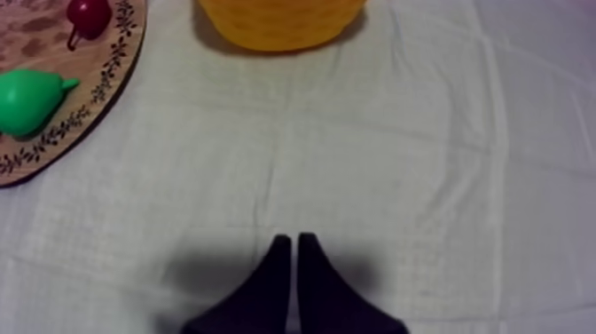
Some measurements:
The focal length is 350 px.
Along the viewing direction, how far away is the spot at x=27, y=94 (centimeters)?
Estimated at 21.7 cm.
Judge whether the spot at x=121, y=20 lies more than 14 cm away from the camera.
yes
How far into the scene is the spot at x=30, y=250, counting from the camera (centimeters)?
Approximately 21.9 cm.
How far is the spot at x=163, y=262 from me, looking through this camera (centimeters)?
23.9 cm, roughly.
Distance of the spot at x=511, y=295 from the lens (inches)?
Around 10.6 in.
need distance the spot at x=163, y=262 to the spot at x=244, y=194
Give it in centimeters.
It's about 8.3 cm.
